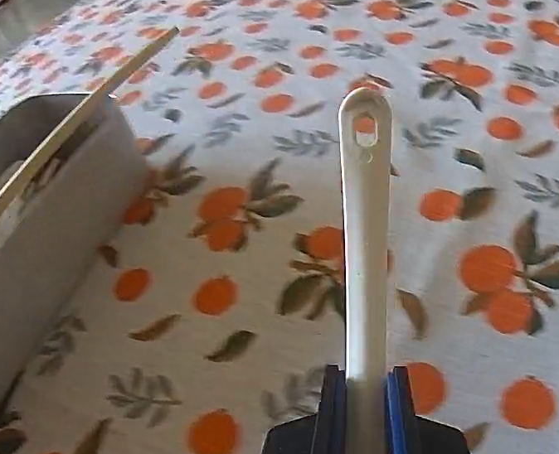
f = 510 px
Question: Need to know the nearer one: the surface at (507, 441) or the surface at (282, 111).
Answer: The surface at (507, 441).

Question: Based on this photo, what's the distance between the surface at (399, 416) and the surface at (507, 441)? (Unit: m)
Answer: Around 0.087 m.

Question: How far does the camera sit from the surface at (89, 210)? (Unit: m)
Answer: Around 0.260 m.

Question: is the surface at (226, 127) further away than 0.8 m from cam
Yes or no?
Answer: No.

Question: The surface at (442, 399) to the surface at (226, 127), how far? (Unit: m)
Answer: Around 0.217 m.

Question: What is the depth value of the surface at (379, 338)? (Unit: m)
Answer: Around 0.126 m.

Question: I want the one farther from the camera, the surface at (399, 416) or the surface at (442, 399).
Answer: The surface at (442, 399).

